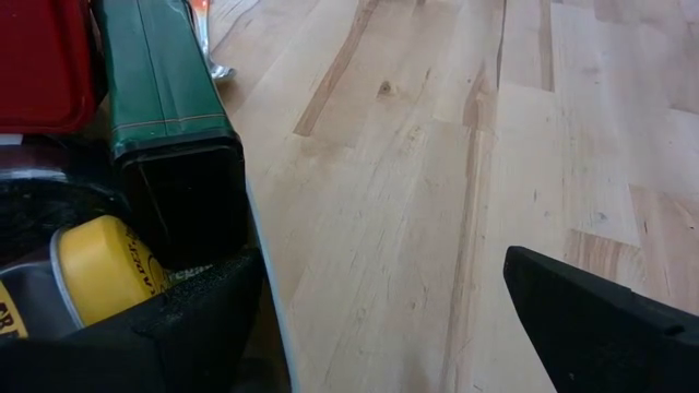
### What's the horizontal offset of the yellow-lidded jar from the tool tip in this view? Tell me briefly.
It's 6.4 cm to the left.

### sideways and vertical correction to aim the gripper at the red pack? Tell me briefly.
Needs 8.4 cm to the left and 5.0 cm up to point at the red pack.

